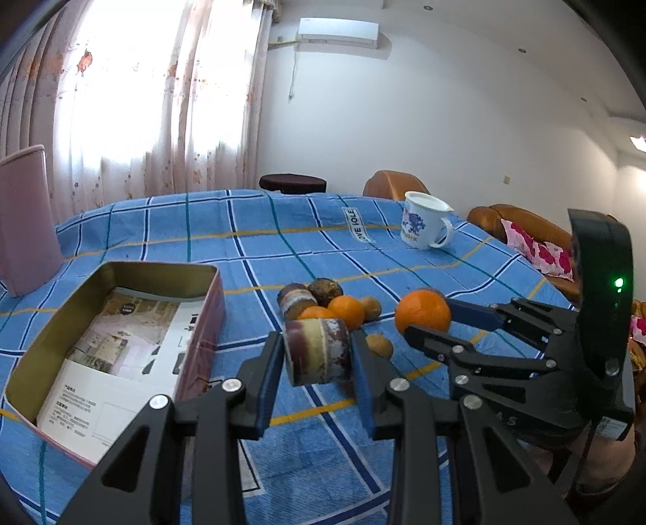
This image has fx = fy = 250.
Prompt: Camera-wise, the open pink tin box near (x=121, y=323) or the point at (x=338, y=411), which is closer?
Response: The point at (x=338, y=411)

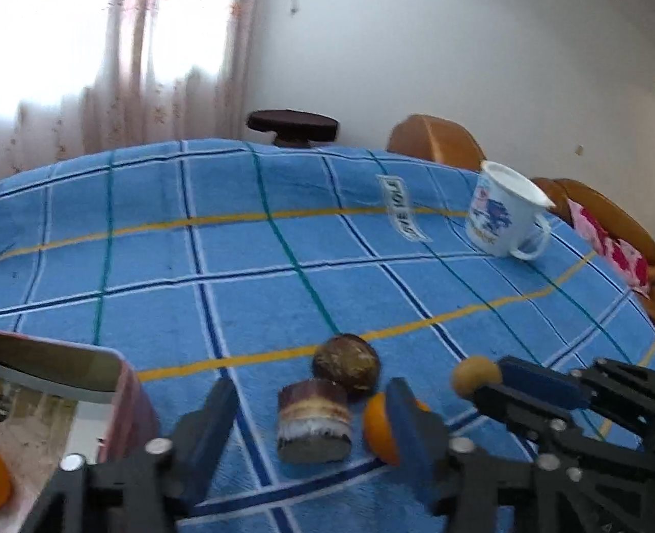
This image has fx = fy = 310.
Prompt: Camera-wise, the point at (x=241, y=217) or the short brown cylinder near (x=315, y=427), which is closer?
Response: The short brown cylinder near (x=315, y=427)

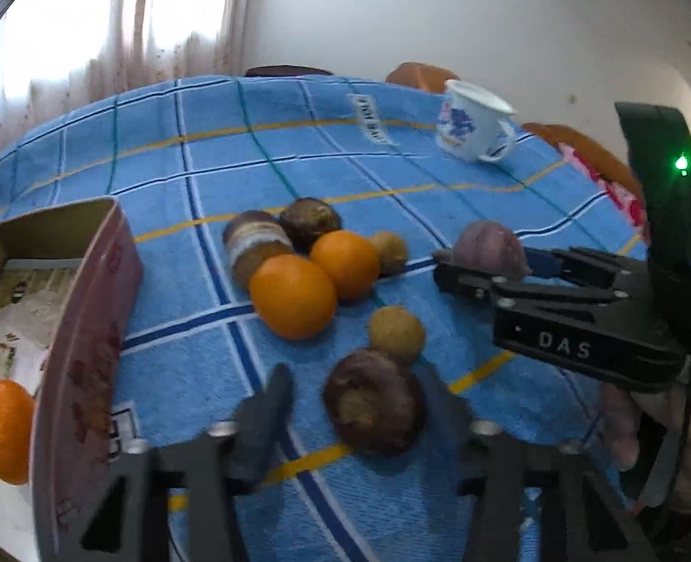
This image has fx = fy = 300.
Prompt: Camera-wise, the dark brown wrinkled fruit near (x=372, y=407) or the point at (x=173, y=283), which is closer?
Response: The dark brown wrinkled fruit near (x=372, y=407)

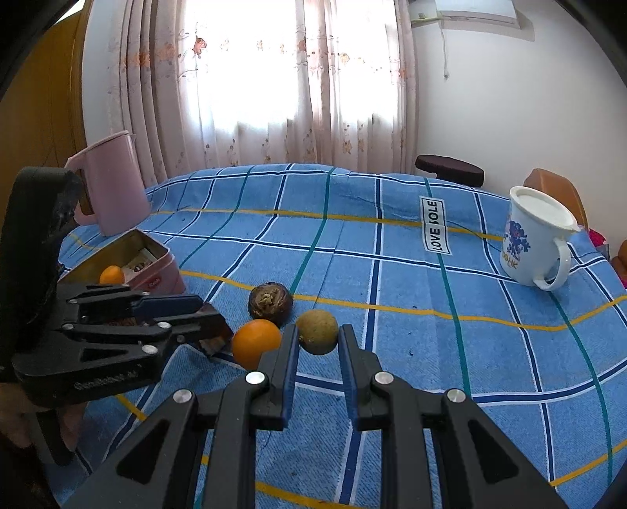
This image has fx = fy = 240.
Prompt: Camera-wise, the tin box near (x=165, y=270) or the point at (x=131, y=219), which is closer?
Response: The tin box near (x=165, y=270)

